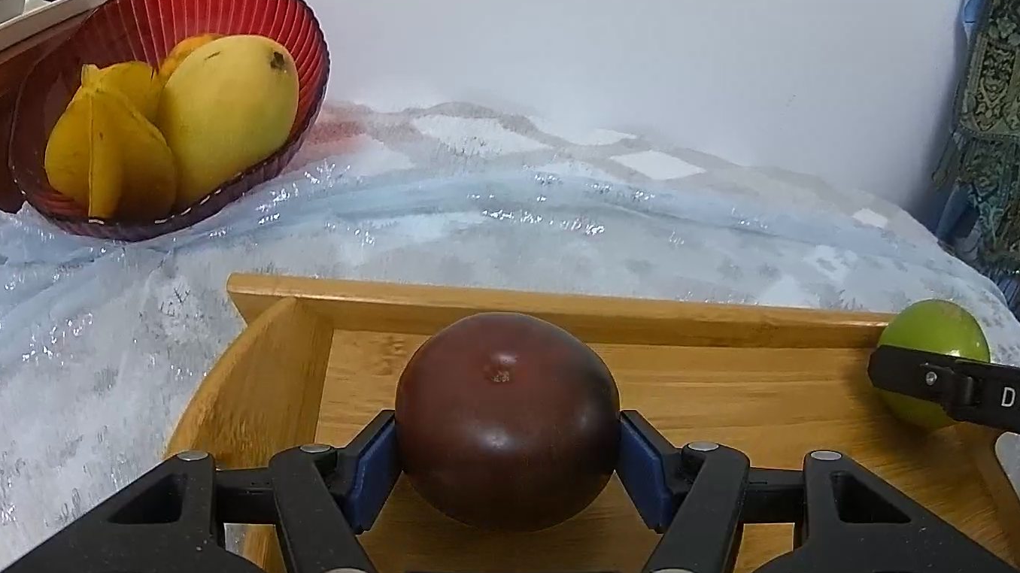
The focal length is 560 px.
[INFO] width of the dark purple fruit: 6 centimetres
[INFO] farther of the wooden tray and the dark purple fruit: the wooden tray
[INFO] direct distance the dark purple fruit at (507, 420)–the wooden tray at (666, 328): 12 centimetres
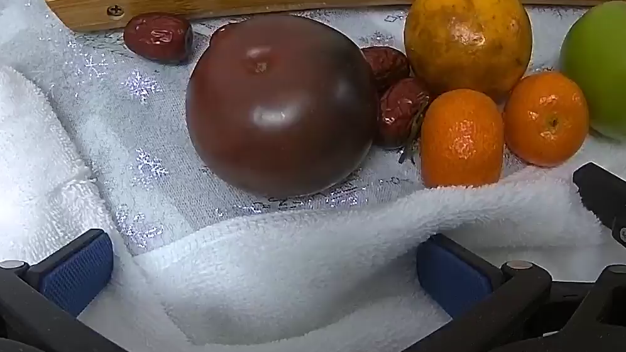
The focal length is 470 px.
[INFO] direct distance the dark purple fruit at (280, 105)–the green fruit at (623, 70): 13 centimetres
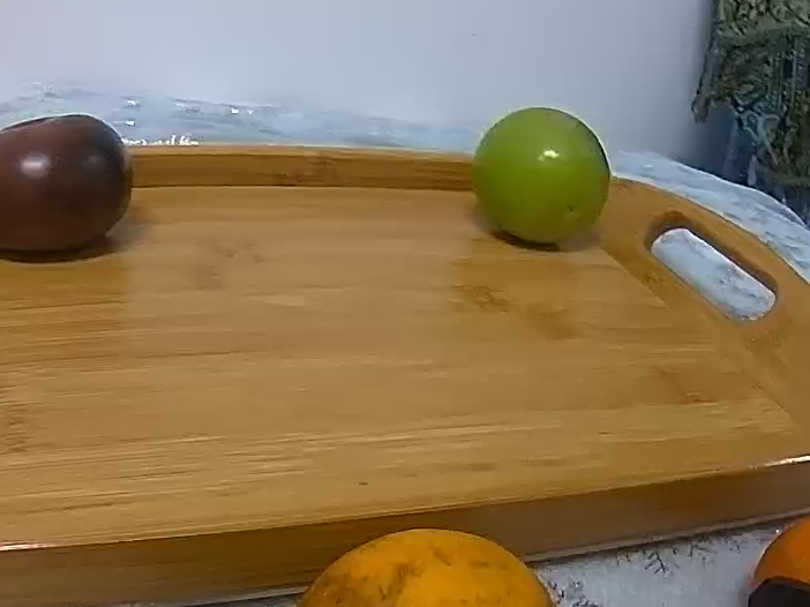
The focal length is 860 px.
[INFO] direct distance the green fruit at (540, 175)–the dark purple fruit at (44, 184): 19 centimetres
